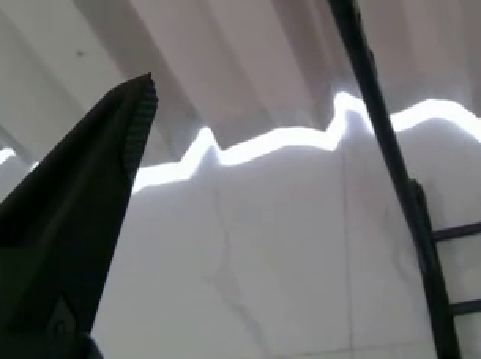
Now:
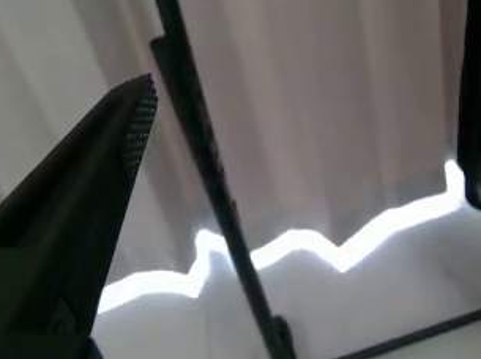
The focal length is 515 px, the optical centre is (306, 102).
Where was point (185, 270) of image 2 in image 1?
[323, 127]
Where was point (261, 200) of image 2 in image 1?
[398, 68]
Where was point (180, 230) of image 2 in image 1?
[319, 91]
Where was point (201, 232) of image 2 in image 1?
[339, 94]
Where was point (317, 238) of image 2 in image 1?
[457, 108]
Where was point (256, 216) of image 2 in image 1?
[393, 83]
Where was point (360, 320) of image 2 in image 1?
out of view
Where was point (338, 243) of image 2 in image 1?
[479, 114]
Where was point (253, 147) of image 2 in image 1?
[394, 8]
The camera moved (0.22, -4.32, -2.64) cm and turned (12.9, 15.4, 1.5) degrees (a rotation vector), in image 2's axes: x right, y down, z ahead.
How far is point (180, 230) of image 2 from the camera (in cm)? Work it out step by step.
In image 1: (319, 91)
Lens distortion: small
Corrected for the turn = (319, 91) rotated by (-12.9, -15.4, -1.5) degrees = (177, 212)
Parallax in y = 212 − 230 = -18 px
Pixels from centre = 212 − 102 = 110 px
Depth = (focal length × move down − pixels from centre × move ahead) / parallax = (515 × (-4.32) − 110 × (-2.64)) / (-18) = (-2224.8 − (-290.4)) / (-18) = -1934.4 / (-18) = 107.5 cm
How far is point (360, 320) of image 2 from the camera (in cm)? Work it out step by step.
In image 1: out of view, so can't triangulate
Estimated depth ≈ 99.0 cm
